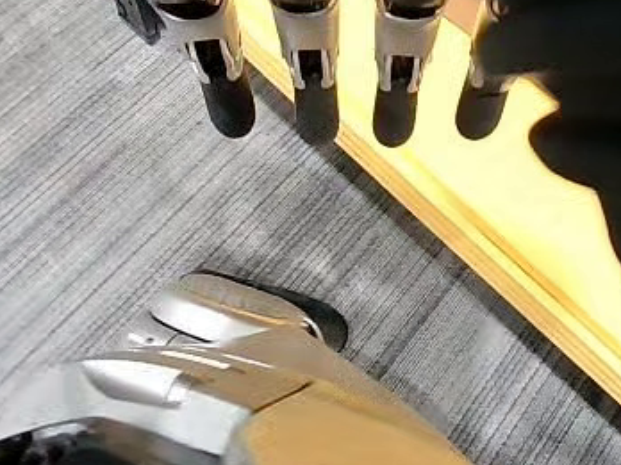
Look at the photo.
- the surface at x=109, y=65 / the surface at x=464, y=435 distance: 57.0 centimetres
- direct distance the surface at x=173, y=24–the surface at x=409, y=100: 7.2 centimetres
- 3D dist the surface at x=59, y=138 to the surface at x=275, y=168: 23.7 centimetres
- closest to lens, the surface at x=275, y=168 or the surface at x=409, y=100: The surface at x=409, y=100
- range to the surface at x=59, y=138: 61.1 centimetres
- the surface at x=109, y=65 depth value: 63.3 centimetres
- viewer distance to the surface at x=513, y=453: 56.2 centimetres
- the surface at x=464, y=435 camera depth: 56.1 centimetres
